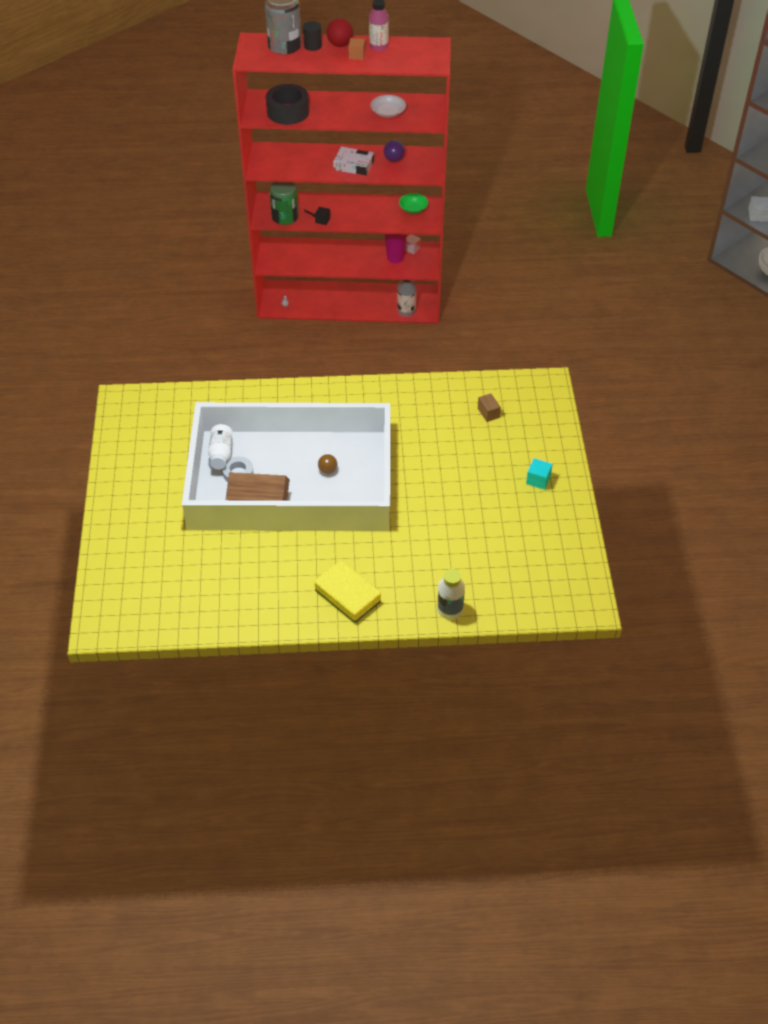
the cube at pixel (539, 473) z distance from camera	251 centimeters
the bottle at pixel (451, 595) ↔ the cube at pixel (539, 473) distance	36 centimeters
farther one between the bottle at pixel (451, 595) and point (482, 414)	point (482, 414)
